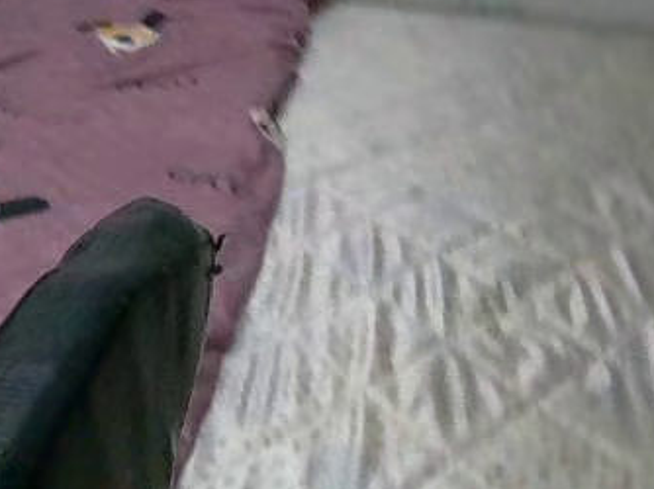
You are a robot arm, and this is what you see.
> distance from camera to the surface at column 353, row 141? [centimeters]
Approx. 99.8cm
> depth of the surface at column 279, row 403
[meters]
Approx. 0.625m
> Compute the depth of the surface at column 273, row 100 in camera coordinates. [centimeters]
Approx. 103.0cm
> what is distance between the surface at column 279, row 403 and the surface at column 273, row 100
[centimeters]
Approx. 50.8cm
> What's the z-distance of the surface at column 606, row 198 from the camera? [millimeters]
Approx. 922mm
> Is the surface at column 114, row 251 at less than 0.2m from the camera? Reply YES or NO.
YES
